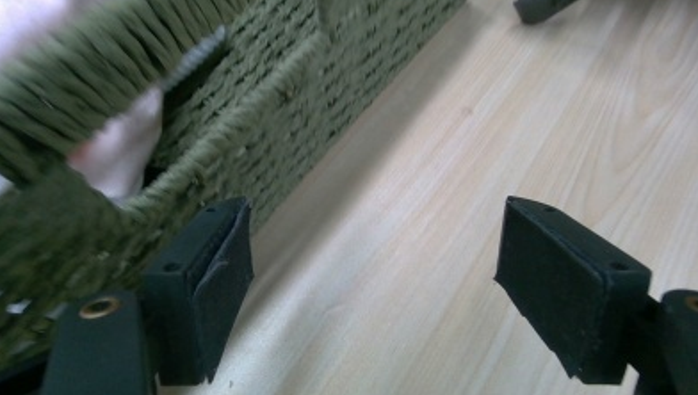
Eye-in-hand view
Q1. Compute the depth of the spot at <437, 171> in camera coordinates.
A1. 19.5 cm or so.

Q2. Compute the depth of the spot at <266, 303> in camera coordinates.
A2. 16.1 cm or so.

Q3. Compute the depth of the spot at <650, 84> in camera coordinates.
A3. 23.0 cm or so.

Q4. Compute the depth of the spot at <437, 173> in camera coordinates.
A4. 19.5 cm or so.

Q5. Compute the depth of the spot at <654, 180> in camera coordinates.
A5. 20.2 cm or so.

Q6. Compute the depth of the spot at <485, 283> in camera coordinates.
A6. 17.4 cm or so.

